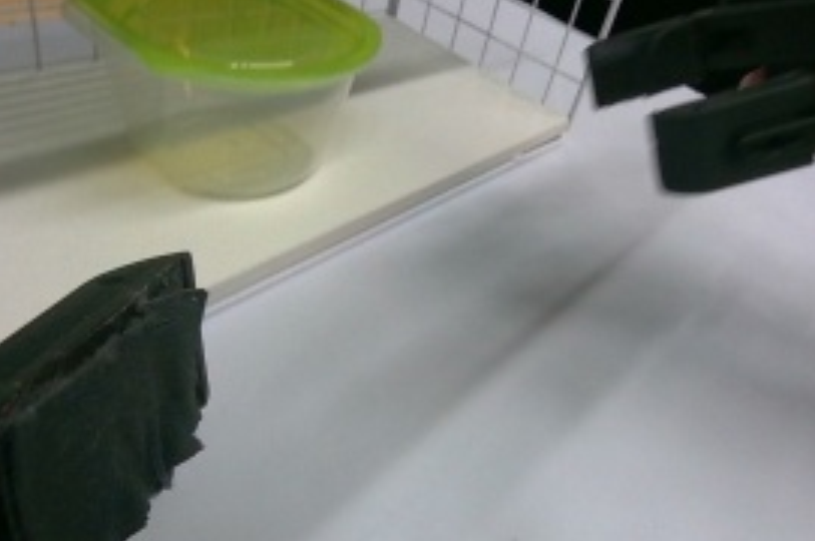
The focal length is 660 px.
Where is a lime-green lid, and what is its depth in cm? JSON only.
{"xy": [224, 22], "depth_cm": 26.1}
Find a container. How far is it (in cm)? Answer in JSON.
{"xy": [227, 139], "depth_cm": 23.3}
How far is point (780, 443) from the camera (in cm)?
25.5
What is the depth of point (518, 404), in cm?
23.6
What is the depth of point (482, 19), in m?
0.526
